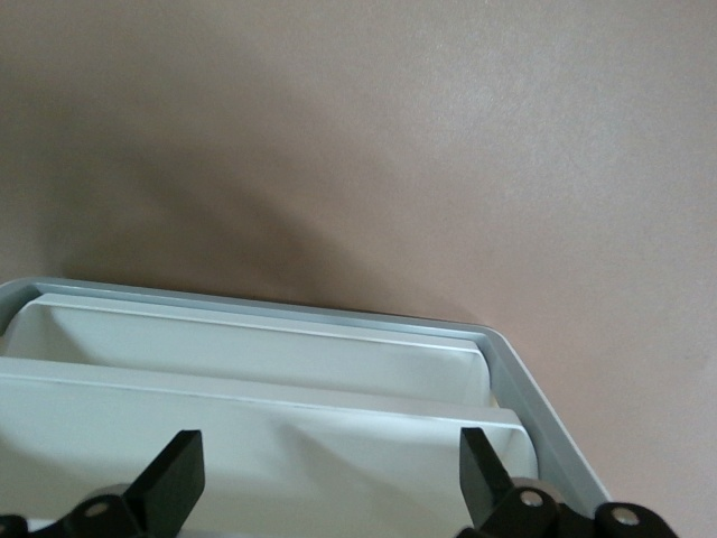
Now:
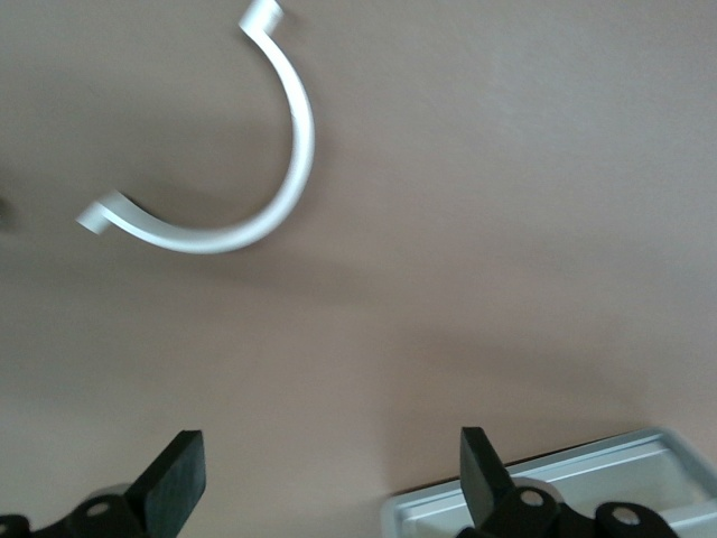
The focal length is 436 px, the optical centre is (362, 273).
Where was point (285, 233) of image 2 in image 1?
out of view
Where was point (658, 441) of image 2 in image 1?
[473, 341]
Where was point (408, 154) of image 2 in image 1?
out of view
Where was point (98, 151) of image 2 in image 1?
out of view
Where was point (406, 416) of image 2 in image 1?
[99, 125]
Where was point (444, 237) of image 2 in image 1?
out of view
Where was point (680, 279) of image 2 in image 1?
[603, 60]
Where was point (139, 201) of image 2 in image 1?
out of view
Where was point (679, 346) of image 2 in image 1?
[561, 194]
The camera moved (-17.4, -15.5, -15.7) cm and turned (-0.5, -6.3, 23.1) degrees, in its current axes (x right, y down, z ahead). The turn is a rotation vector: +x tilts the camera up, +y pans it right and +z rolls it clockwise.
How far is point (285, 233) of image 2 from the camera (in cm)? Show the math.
Match in image 1: out of view, so can't triangulate
Estimated depth: about 32.7 cm
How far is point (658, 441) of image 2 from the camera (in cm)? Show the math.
Match in image 1: (473, 341)
Lens distortion: small
With the camera's turn undone = (473, 341) rotated by (0.5, 6.3, -23.1) degrees = (542, 279)
Disparity in y = 279 - 441 = -162 px
Pixels from centre = 279 - 273 = 6 px
Depth = (focal length * move down - pixels from centre * move ahead) / disparity = (436 * (-15.5) - 6 * (-15.7)) / (-162) = (-6758 - (-94.2)) / (-162) = -6663.8 / (-162) = 41.1 cm
